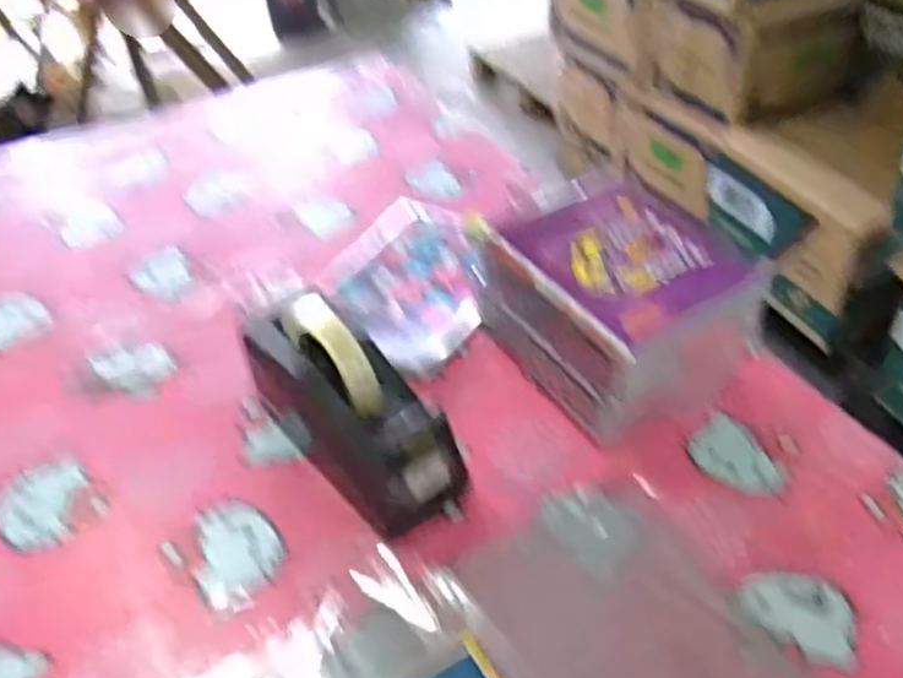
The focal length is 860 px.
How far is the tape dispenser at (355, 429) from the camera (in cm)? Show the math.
Endpoints: (255, 314), (444, 512)
True span ≈ 21.2 cm
Apparent span = √((444 - 255)² + (512 - 314)²) = 274 px
Distance from the camera = focal length · true span / apparent span = 860 · 21.2 / 274 = 66.5 cm
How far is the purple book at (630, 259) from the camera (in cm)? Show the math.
Endpoints: (495, 229), (757, 325)
True span ≈ 23.4 cm
Apparent span = √((757 - 495)² + (325 - 229)²) = 279 px
Distance from the camera = focal length · true span / apparent span = 860 · 23.4 / 279 = 72.1 cm
